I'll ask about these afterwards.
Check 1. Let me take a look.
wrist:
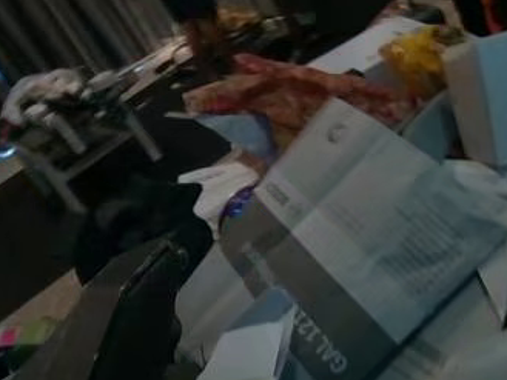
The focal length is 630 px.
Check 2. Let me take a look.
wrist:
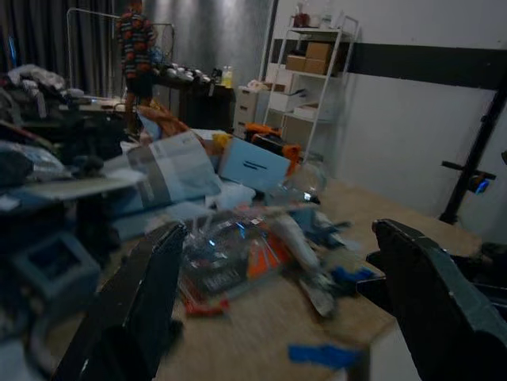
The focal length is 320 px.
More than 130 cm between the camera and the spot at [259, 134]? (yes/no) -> no
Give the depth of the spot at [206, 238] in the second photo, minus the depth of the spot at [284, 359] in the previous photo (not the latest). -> 8.8 cm
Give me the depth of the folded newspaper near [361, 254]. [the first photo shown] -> about 29.6 cm
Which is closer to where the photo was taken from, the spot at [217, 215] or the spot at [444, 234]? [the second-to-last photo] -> the spot at [444, 234]
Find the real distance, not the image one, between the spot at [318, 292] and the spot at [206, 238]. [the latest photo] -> about 13.1 cm
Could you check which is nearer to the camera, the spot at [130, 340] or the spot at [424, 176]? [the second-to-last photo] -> the spot at [130, 340]
